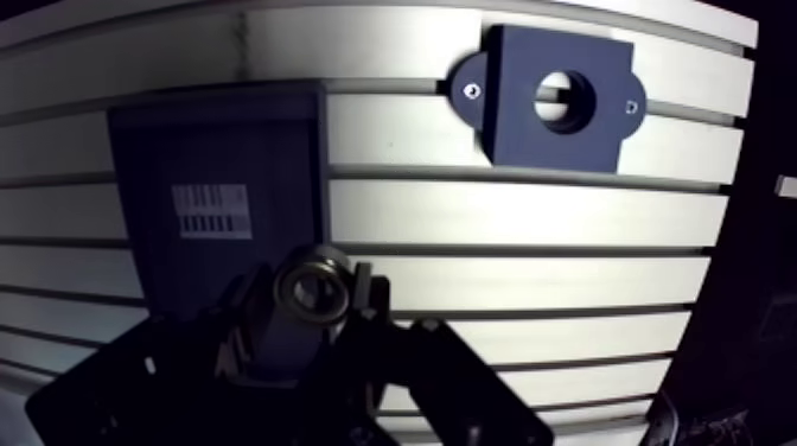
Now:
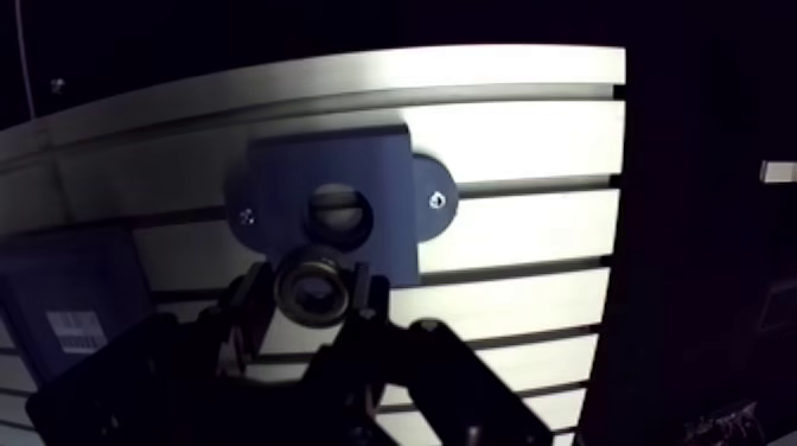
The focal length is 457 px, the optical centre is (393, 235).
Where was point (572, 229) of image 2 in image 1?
[708, 156]
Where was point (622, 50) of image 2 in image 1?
[756, 22]
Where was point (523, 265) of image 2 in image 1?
[668, 183]
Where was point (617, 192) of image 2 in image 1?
[741, 133]
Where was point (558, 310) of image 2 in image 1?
[688, 227]
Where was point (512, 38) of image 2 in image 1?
out of view
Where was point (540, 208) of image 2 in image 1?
[690, 133]
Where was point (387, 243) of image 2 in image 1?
[601, 131]
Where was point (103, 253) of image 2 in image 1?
[312, 102]
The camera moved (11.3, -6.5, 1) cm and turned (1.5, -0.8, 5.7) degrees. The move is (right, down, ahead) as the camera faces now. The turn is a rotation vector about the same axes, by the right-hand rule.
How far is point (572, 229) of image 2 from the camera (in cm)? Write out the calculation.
Same point in image 1: (708, 156)
Lens distortion: too large to triangulate
Estimated depth ≈ 24.2 cm
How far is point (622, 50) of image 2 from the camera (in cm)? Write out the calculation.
Same point in image 1: (756, 22)
Lens distortion: too large to triangulate
Estimated depth ≈ 20.1 cm
